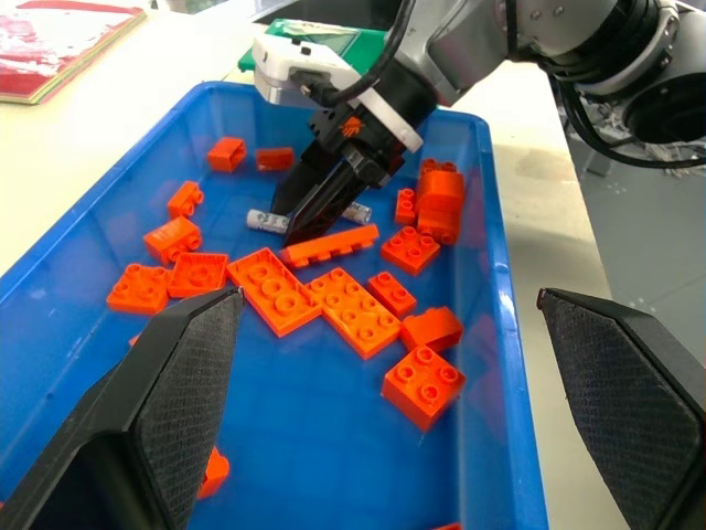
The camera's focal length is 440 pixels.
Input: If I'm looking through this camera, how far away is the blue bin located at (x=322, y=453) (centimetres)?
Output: From the lens, the blue bin located at (x=322, y=453) is about 20.5 centimetres away.
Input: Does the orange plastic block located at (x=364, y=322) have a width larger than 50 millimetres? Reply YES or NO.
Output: NO
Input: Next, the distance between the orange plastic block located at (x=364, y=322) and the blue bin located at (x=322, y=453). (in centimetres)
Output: The direct distance between the orange plastic block located at (x=364, y=322) and the blue bin located at (x=322, y=453) works out to 7.3 centimetres.
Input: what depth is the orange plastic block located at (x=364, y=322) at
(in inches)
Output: The distance from the camera to the orange plastic block located at (x=364, y=322) is 9.7 inches.
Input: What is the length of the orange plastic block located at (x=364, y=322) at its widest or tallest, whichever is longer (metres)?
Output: In the real world, the longest dimension of the orange plastic block located at (x=364, y=322) is about 0.058 metres.
